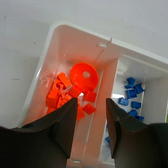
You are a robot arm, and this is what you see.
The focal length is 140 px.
1. Please say distance from gripper finger tip until the tray located at [56, 31]. Use centimeters. Reply in plain English.
The distance from the fingertips to the tray located at [56, 31] is 8.4 cm.
